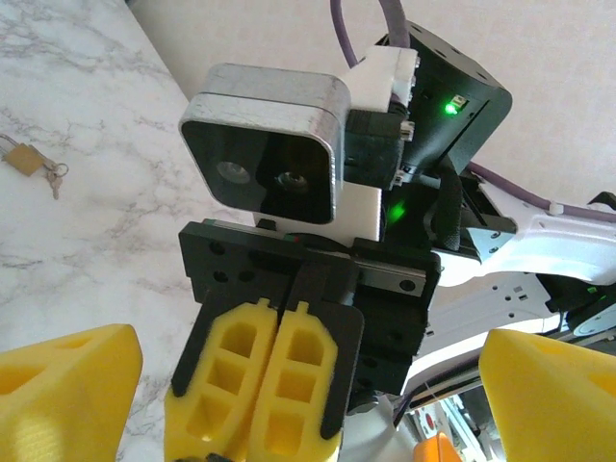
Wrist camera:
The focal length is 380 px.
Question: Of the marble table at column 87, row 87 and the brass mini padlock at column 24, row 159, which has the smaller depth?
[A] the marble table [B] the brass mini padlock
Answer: [B] the brass mini padlock

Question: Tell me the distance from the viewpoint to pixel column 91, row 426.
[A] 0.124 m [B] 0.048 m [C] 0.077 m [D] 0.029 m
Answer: [C] 0.077 m

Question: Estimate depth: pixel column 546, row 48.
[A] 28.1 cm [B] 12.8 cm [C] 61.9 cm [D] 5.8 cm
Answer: [C] 61.9 cm

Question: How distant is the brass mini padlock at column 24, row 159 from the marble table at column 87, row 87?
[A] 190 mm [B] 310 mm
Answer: [A] 190 mm

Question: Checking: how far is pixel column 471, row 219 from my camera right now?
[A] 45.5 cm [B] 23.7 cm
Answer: [B] 23.7 cm

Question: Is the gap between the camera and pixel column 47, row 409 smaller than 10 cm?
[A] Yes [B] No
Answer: [A] Yes

